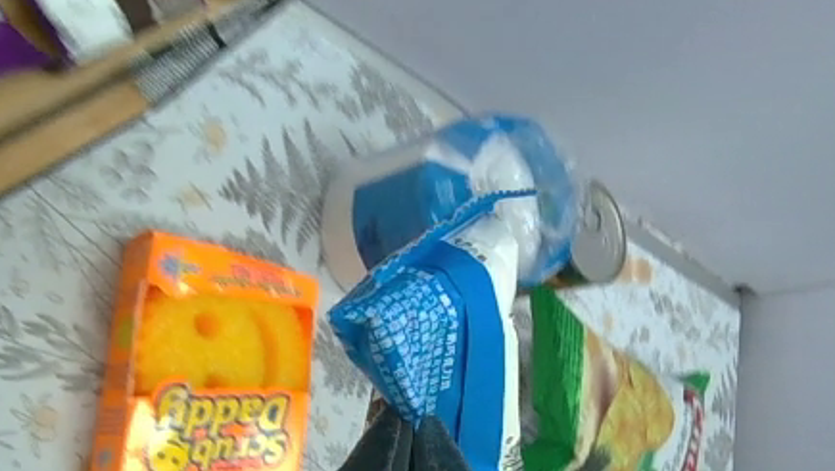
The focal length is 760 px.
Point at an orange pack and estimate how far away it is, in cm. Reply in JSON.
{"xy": [206, 396], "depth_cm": 39.5}
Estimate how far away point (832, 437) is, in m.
0.84
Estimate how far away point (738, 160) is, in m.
0.65
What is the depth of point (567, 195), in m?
0.47
